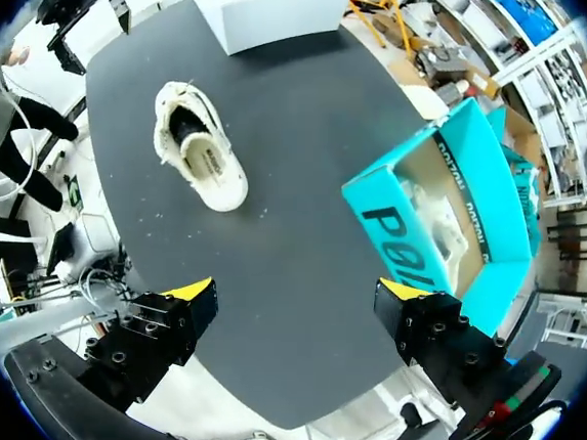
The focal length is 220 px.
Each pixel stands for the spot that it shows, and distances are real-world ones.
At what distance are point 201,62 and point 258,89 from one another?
0.158m

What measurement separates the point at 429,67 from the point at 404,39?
53.6 cm

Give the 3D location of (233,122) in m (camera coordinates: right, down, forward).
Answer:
(-0.109, -0.172, 0.347)

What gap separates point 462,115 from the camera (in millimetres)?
287

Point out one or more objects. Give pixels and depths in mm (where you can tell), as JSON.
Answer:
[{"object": "shoebox", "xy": [451, 222]}, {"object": "shoe", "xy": [200, 149], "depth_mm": 300}]

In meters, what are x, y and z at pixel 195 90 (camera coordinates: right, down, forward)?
(-0.170, -0.218, 0.293)

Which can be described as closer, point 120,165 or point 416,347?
point 416,347

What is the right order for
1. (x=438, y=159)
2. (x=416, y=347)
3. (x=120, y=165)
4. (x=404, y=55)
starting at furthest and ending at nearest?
(x=404, y=55)
(x=438, y=159)
(x=120, y=165)
(x=416, y=347)

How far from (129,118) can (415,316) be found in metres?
0.526

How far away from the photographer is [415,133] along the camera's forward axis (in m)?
0.393

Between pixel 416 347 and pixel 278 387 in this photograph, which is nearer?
pixel 416 347

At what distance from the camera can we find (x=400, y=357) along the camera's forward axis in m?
0.367

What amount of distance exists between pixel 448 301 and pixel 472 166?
43.4 centimetres

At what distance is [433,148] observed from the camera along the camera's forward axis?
0.389 meters

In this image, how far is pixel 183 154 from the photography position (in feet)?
0.880

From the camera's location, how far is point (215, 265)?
33.3 cm

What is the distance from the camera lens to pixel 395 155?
24.9cm

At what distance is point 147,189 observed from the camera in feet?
1.054
